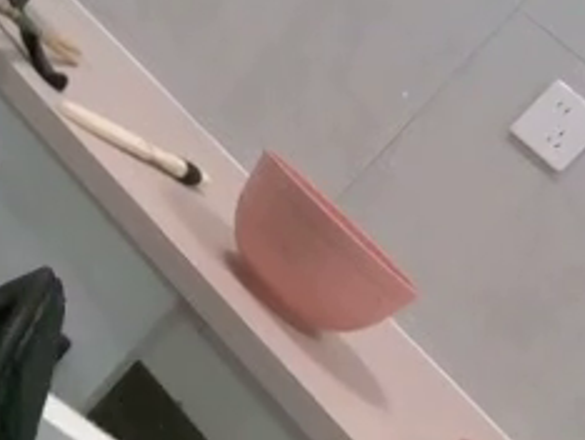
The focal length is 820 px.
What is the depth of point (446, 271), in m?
1.057
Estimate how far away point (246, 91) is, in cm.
118.8
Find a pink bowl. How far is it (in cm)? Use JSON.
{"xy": [326, 276], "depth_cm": 51.0}
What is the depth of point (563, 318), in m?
0.997
